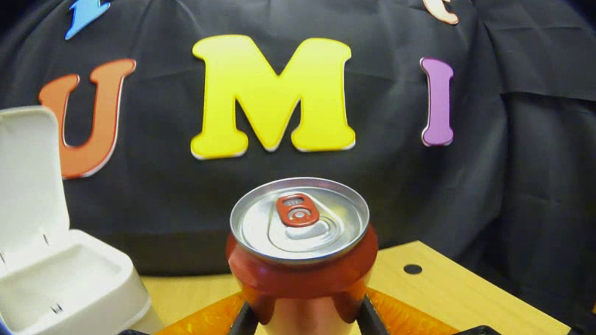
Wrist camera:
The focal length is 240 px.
<question>Roughly how far is the spot at pixel x=334, y=70 from the spot at pixel x=276, y=222 in the actual scene?</question>
<answer>About 49.1 cm apart.</answer>
<question>Find the distance between the spot at pixel x=285, y=298 and the spot at pixel x=369, y=32.</question>
<answer>~65.9 cm</answer>
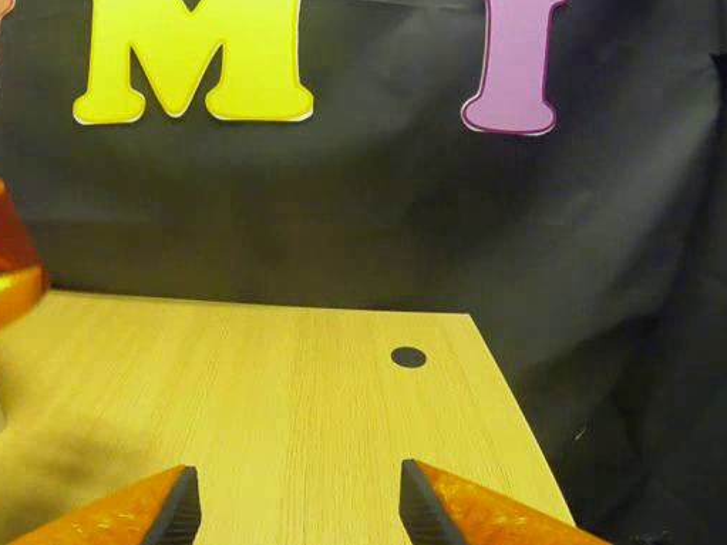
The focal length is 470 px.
<question>Roughly how far is the spot at pixel x=389, y=101 from the spot at pixel x=602, y=436 in the actual scene?</question>
<answer>About 81.4 cm apart.</answer>
<question>Find the distance between the spot at pixel x=134, y=460 and the spot at pixel x=329, y=468.</question>
<answer>~21.6 cm</answer>
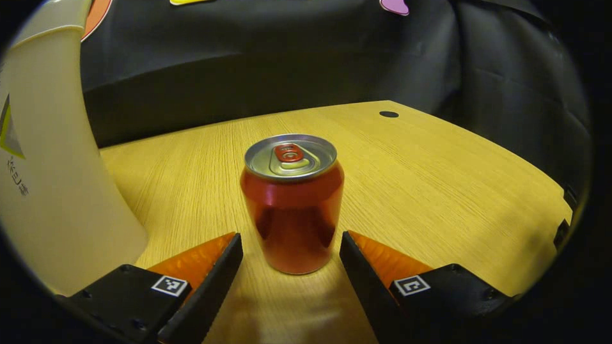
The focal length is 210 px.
<question>Roughly how far is the spot at pixel x=220, y=195 from the spot at pixel x=351, y=40 in the actual scene?</question>
<answer>About 49.2 cm apart.</answer>
<question>Find the distance between the spot at pixel x=434, y=72 and the spot at pixel x=388, y=128.</question>
<answer>~44.9 cm</answer>
